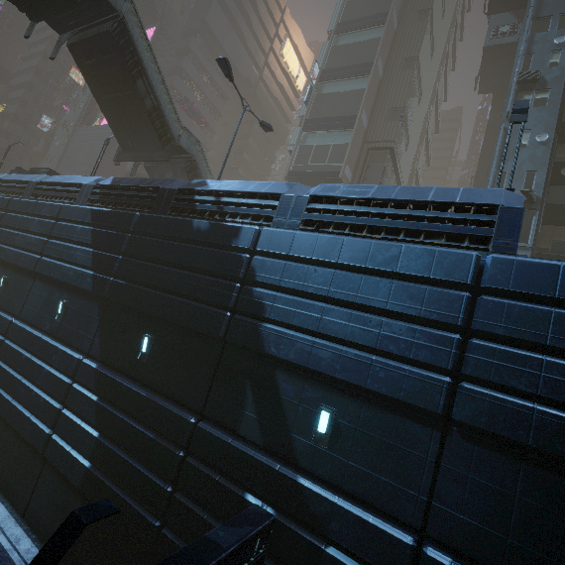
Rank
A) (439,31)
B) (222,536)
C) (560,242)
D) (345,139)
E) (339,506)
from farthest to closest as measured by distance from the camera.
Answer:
(439,31) > (345,139) > (560,242) > (339,506) > (222,536)

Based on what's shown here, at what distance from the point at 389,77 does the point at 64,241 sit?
1345 inches

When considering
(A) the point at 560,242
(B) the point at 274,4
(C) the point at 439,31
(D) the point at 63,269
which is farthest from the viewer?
(B) the point at 274,4

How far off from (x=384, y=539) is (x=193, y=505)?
4866mm

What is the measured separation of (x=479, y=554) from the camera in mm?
5673

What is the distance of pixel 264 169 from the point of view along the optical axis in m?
61.1

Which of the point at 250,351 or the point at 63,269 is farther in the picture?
the point at 63,269

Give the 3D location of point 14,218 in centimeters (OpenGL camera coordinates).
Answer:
(-1497, 355, -1779)

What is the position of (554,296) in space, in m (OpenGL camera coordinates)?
(5.27, -0.29, -6.14)

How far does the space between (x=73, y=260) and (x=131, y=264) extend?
3.86 meters

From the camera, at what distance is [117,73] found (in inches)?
677

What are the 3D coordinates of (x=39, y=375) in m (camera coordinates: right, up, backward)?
(-9.80, -3.74, -12.68)

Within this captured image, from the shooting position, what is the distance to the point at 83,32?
17007 millimetres

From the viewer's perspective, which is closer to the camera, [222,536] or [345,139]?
[222,536]

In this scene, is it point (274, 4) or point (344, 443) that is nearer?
point (344, 443)

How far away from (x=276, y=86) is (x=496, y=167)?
48848mm

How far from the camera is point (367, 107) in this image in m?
31.3

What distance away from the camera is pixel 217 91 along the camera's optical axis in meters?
47.8

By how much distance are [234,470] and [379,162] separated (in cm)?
3105

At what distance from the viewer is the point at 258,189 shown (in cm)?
1119

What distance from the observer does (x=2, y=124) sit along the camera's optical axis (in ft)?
171

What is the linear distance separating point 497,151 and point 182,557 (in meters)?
25.7

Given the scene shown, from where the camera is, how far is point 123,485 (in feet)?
30.6
